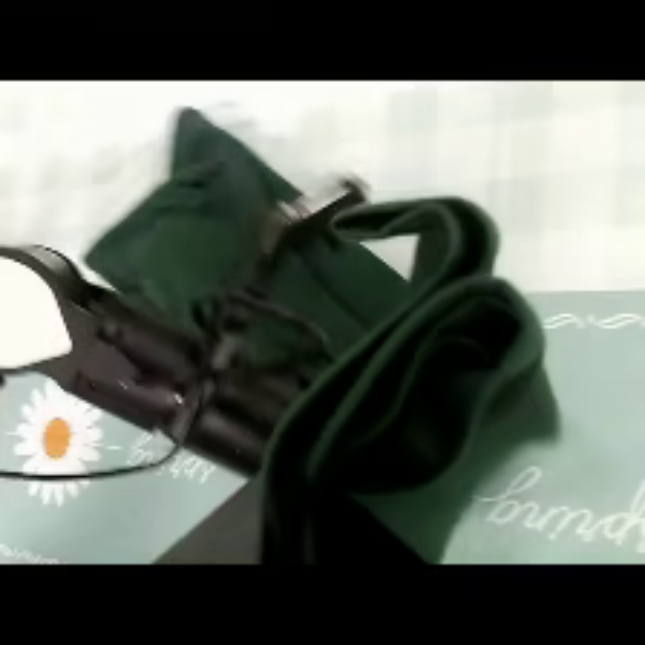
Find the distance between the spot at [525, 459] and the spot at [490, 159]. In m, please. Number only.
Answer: 0.203
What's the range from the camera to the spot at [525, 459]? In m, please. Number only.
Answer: 0.410
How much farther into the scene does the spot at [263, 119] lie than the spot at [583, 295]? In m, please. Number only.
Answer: 0.146
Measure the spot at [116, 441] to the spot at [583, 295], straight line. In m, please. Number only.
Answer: 0.401
